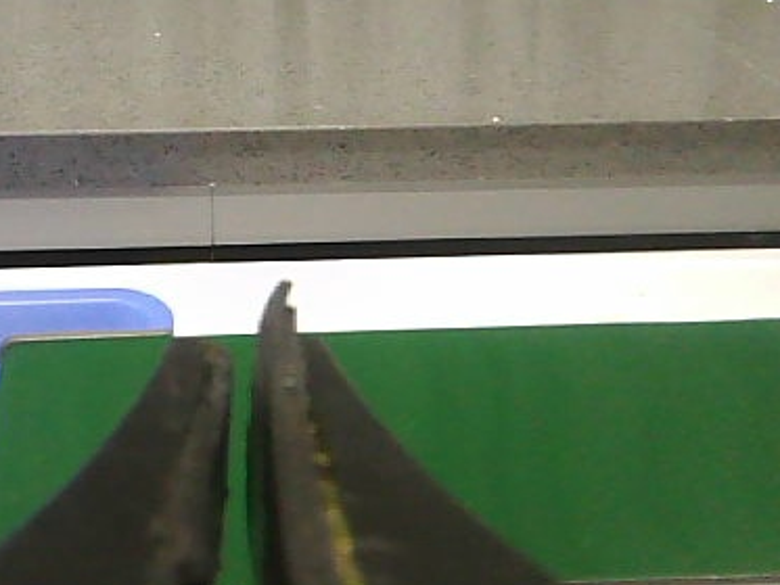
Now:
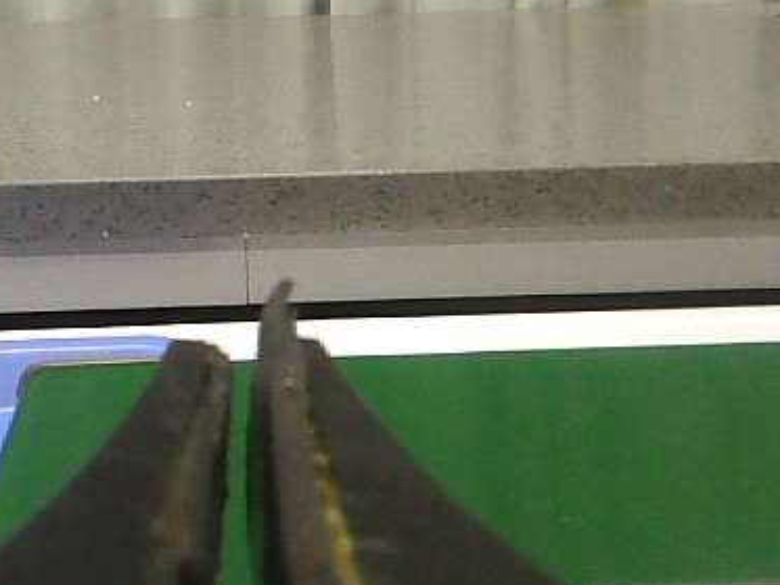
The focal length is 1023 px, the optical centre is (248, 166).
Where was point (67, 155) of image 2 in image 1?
[38, 99]
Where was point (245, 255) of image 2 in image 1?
[211, 201]
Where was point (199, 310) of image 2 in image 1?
[166, 250]
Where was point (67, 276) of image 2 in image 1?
[40, 220]
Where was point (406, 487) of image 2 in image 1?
on the gripper
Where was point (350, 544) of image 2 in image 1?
on the gripper
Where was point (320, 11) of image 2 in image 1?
out of view
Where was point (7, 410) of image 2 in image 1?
out of view
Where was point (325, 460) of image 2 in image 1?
on the gripper
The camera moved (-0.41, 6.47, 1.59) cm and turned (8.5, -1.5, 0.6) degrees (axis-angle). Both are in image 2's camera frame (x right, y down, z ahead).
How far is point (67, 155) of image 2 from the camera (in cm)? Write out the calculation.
Match in image 1: (38, 99)
Lens distortion: small
Corrected for the turn = (38, 99) rotated by (-8.5, 1.5, -0.6) degrees = (66, 253)
Parallax in y = 253 − 155 = 98 px
Pixels from centre = 253 − 166 = 87 px
Depth = (focal length × move down − pixels from centre × move ahead) / parallax = (1023 × 6.47 − 87 × 1.59) / 98 = (6618.81 − 138.33) / 98 = 6480.48 / 98 = 66.1 cm
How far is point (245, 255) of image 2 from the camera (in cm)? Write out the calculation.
Match in image 1: (211, 201)
Lens distortion: small
Corrected for the turn = (211, 201) rotated by (-8.5, 1.5, -0.6) degrees = (239, 355)
Parallax in y = 355 − 255 = 100 px
Pixels from centre = 355 − 166 = 189 px
Depth = (focal length × move down − pixels from centre × move ahead) / parallax = (1023 × 6.47 − 189 × 1.59) / 100 = (6618.81 − 300.51) / 100 = 6318.3 / 100 = 63.2 cm
